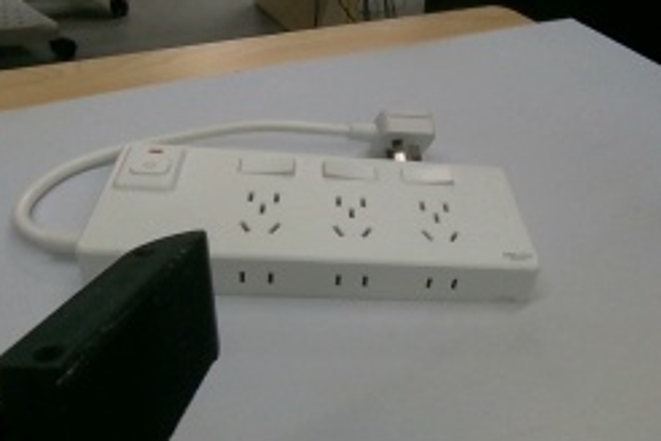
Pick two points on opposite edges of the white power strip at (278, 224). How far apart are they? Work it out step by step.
Real size ≈ 21.1 cm
Edge pixels: (94, 212), (531, 242)
Apparent size = √((531 - 94)² + (242 - 212)²) = 438 px
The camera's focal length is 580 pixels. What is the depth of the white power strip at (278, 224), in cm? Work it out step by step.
Depth = focal length · real size / apparent size = 580 · 21.1 / 438 = 27.9 cm
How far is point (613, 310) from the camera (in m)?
0.303
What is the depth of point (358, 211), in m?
0.296
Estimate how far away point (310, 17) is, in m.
1.890
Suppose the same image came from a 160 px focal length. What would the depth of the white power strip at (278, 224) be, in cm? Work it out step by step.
Depth = focal length · real size / apparent size = 160 · 21.1 / 438 = 7.7 cm
